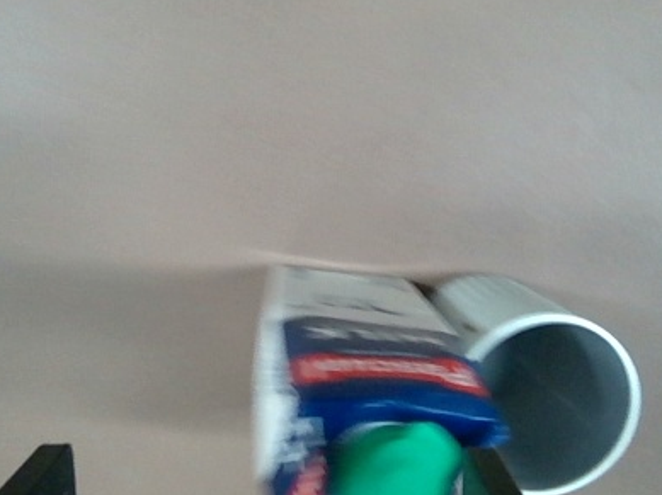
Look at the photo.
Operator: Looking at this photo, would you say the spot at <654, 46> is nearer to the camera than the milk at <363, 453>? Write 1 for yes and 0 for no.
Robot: 0
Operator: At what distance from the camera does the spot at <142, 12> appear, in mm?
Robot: 338 mm
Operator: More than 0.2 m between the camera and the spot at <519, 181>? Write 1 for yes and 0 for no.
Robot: 1
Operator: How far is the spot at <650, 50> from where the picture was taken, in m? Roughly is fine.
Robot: 0.36 m
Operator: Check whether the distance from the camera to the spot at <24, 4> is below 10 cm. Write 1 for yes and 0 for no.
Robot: 0
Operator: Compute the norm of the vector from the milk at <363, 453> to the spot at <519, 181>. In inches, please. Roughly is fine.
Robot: 9 in
